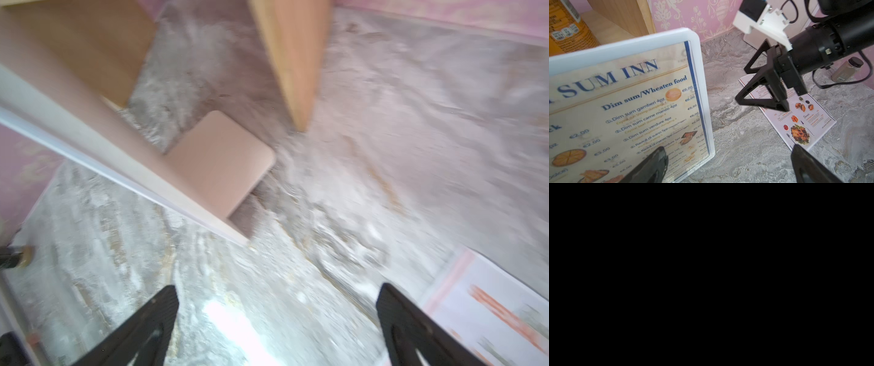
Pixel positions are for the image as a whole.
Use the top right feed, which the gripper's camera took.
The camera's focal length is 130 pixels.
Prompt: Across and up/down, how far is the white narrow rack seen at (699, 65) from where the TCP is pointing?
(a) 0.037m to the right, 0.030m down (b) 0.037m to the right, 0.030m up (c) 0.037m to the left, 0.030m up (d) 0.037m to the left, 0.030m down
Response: c

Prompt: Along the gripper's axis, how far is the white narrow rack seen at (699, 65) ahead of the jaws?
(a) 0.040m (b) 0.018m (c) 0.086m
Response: c

